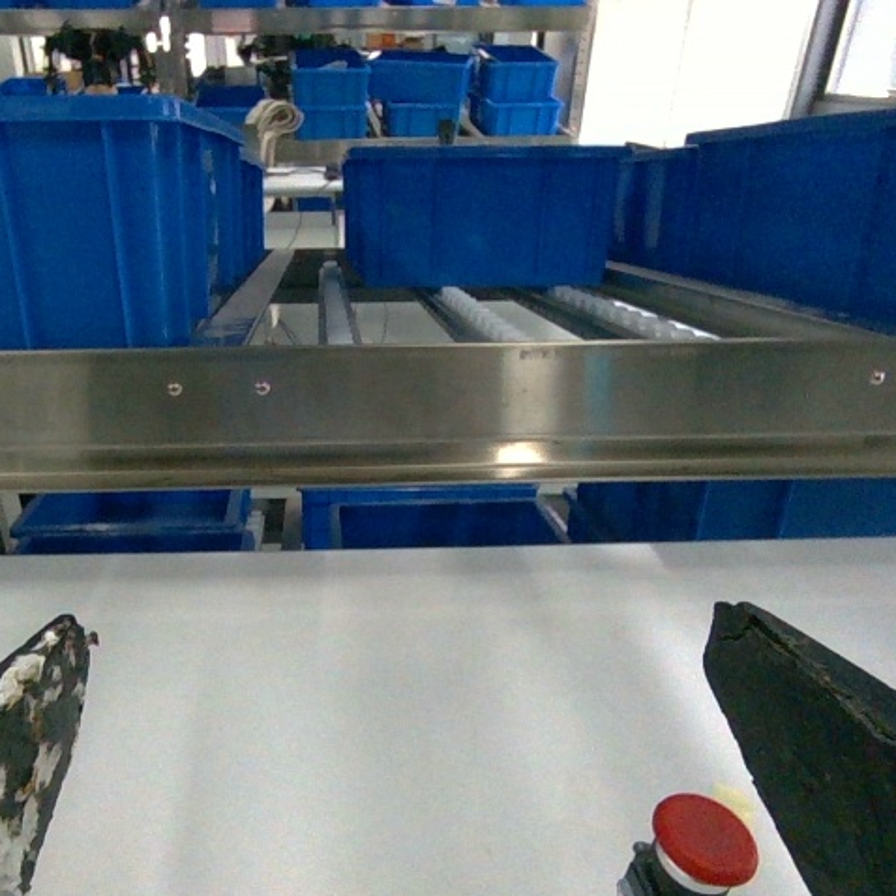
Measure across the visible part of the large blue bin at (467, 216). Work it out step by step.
Real size ~ 31.9 cm
Edges: (347, 216), (610, 216)
Apparent size = 610 - 347 = 263 px
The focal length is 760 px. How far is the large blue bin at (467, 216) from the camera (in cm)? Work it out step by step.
Depth = focal length * real size / apparent size = 760 * 31.9 / 263 = 92.2 cm
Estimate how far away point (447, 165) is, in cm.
89.3
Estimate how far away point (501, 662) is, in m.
0.478
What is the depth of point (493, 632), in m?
0.501
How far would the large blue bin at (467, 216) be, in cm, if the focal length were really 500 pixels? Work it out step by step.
Depth = focal length * real size / apparent size = 500 * 31.9 / 263 = 60.6 cm
